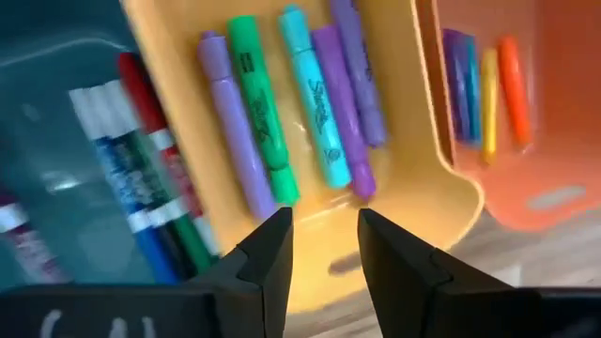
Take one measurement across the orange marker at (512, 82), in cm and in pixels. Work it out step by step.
Physical size ≈ 9.5 cm
Edge pixels: (504, 37), (524, 147)
Size in the image = √((524 - 504)² + (147 - 37)²) = 112 px
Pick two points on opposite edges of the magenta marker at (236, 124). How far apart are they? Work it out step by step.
Physical size ≈ 1.6 cm
Edge pixels: (223, 129), (248, 121)
Size in the image = √((248 - 223)² + (129 - 121)²) = 26 px
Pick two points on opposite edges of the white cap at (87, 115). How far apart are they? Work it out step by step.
Physical size ≈ 3.1 cm
Edge pixels: (74, 89), (98, 138)
Size in the image = √((98 - 74)² + (138 - 89)²) = 55 px
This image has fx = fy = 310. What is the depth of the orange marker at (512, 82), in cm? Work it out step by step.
Distance from the camera = focal length · physical size / size in the image = 310 · 9.5 / 112 = 26.3 cm
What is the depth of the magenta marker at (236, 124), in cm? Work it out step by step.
Distance from the camera = focal length · physical size / size in the image = 310 · 1.6 / 26 = 19.1 cm
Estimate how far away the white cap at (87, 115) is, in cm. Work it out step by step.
Distance from the camera = focal length · physical size / size in the image = 310 · 3.1 / 55 = 17.5 cm
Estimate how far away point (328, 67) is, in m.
0.21
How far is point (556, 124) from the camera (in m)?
0.26
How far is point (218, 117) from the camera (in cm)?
19.4
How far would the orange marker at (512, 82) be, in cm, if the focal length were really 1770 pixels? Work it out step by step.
Distance from the camera = focal length · physical size / size in the image = 1770 · 9.5 / 112 = 150.1 cm
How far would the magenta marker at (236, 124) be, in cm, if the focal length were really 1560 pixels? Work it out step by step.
Distance from the camera = focal length · physical size / size in the image = 1560 · 1.6 / 26 = 96.0 cm
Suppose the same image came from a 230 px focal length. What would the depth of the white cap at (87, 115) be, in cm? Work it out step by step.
Distance from the camera = focal length · physical size / size in the image = 230 · 3.1 / 55 = 13.0 cm
